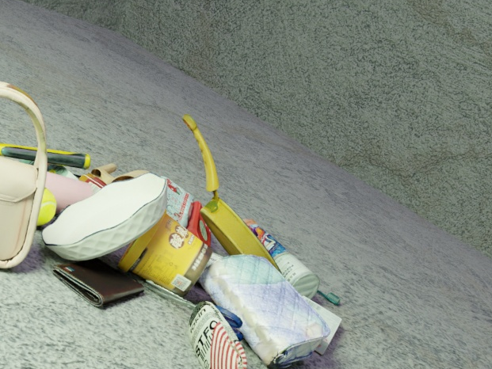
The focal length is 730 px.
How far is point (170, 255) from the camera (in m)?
1.089
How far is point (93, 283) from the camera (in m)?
1.052
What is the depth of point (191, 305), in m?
1.095
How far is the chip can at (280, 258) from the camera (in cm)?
143.3
